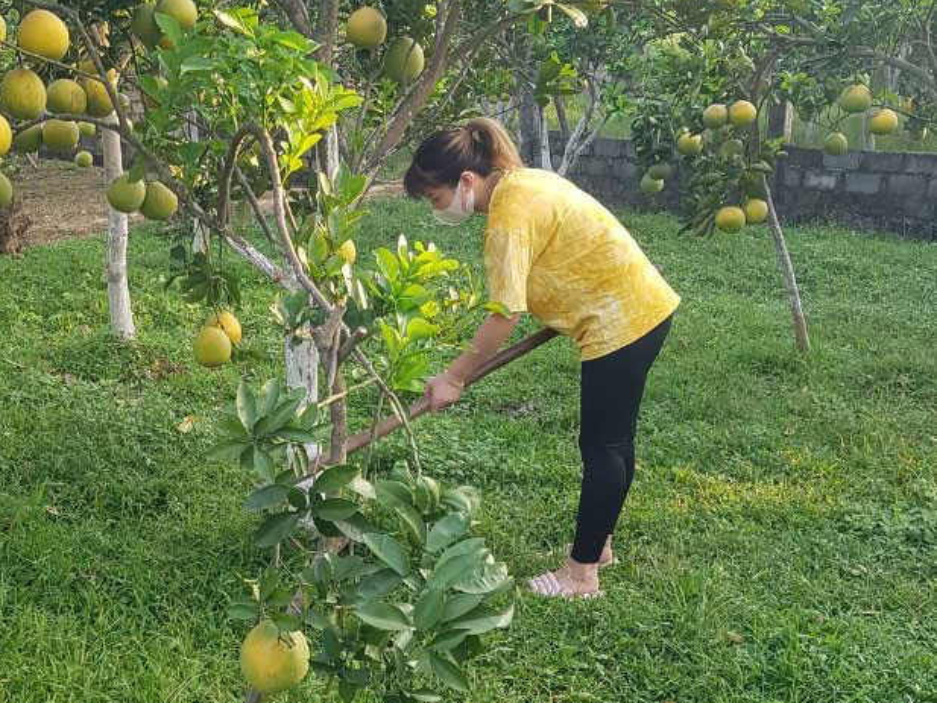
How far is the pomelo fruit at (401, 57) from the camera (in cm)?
288.1
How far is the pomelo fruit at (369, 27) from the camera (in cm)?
269.7
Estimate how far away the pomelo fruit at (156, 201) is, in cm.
256.8
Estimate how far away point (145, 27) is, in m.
2.367
